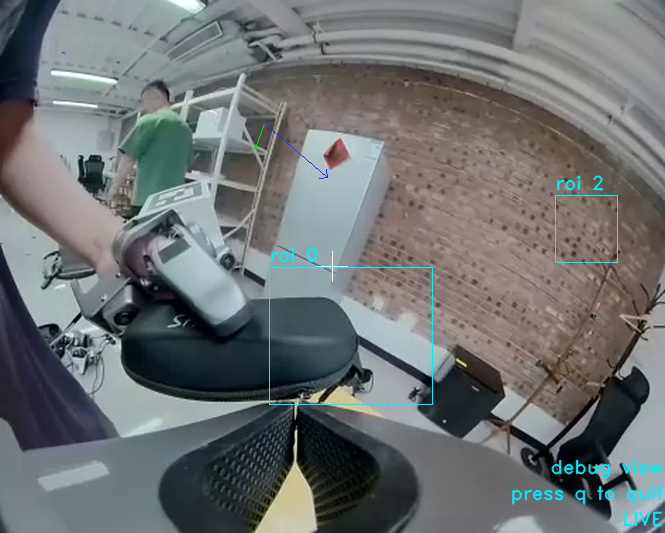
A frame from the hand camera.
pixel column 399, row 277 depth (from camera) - 1.8 metres
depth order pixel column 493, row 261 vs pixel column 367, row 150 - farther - pixel column 493, row 261
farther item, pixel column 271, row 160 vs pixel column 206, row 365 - pixel column 271, row 160
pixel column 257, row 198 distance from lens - 2.3 metres
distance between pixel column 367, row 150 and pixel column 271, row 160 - 1.4 metres
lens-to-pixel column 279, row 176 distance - 2.2 metres
